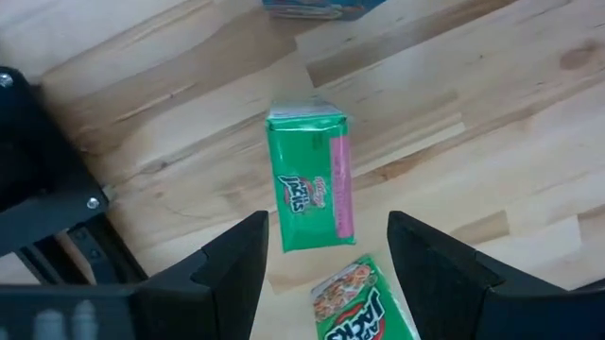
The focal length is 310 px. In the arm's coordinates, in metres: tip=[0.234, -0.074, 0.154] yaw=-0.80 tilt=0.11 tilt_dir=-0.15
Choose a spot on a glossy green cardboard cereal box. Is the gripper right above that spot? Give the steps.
Glossy green cardboard cereal box: pixel (307, 128)
Spot straight below the gripper: (317, 187)
Gap right in the picture: about -0.005 m
Gap up in the picture: about 0.029 m
Picture right, in the arm's axes = (cos(yaw), sin(yaw)) = (cos(-0.80), sin(-0.80)) = (0.697, -0.717)
Picture up, in the arm's axes = (-sin(yaw), cos(yaw)) = (0.717, 0.697)
Move = gap right * picture right + gap up * picture up = -0.005 * (0.697, -0.717) + 0.029 * (0.717, 0.697) = (0.017, 0.024) m
New position = tip + move = (0.234, -0.074) + (0.017, 0.024) = (0.251, -0.050) m
Length of the move = sqrt(0.017^2 + 0.024^2) = 0.029 m
Lined up (within 0.02 m)? 0.029 >= 0.02, so no
